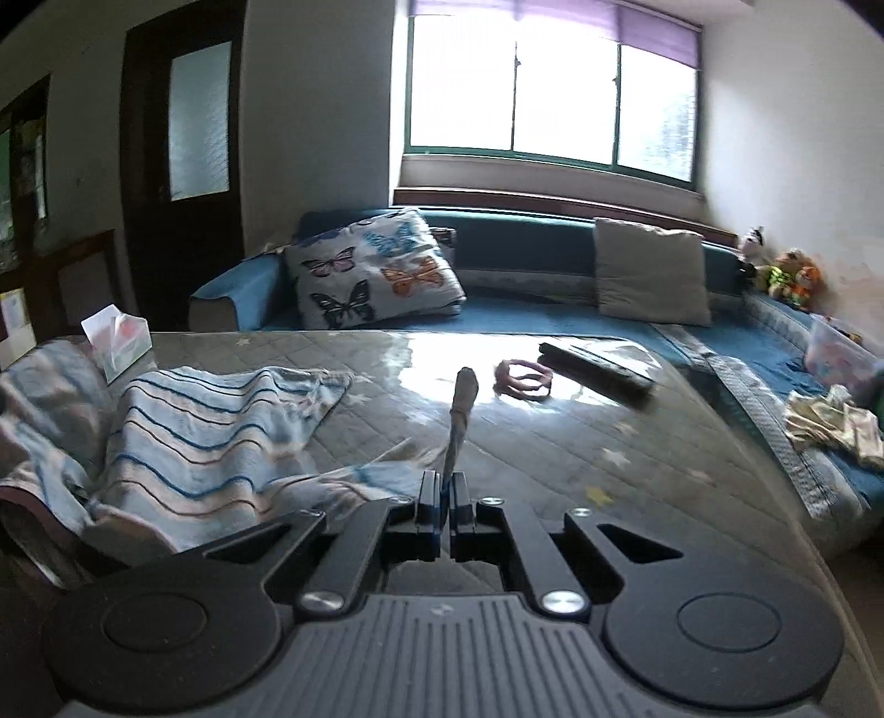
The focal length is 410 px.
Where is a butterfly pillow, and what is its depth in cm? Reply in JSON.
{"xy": [379, 268], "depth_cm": 153.8}
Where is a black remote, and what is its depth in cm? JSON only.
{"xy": [584, 360], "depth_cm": 51.3}
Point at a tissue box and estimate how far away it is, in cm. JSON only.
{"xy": [117, 337], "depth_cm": 46.6}
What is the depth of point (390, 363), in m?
0.524
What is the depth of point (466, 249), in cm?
182.5
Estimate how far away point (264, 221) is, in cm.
188.6
